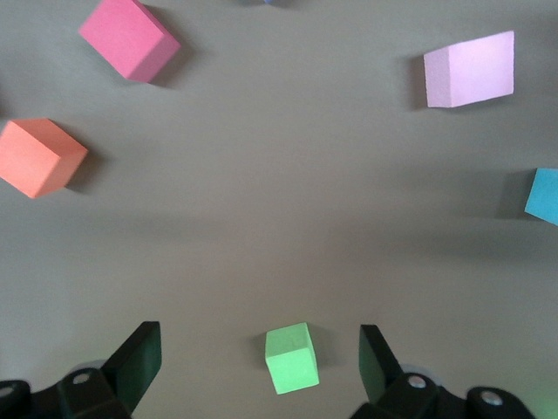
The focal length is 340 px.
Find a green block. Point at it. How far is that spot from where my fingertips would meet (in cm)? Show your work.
Where the fingertips would meet: at (260, 341), depth ~ 16.4 cm
Green block: at (293, 358), depth ~ 43.9 cm
Forward = object depth - fingertip depth = 43.9 - 16.4 = 27.5 cm
Right of the fingertips ~ 2.5 cm
Down from the fingertips ~ 12.6 cm
Straight-line distance = sqrt(forward**2 + right**2 + down**2) = sqrt(27.5**2 + 2.5**2 + 12.6**2) = 30.4 cm
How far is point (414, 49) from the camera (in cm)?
38.3
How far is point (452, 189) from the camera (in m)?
0.43
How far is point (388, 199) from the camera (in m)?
0.44
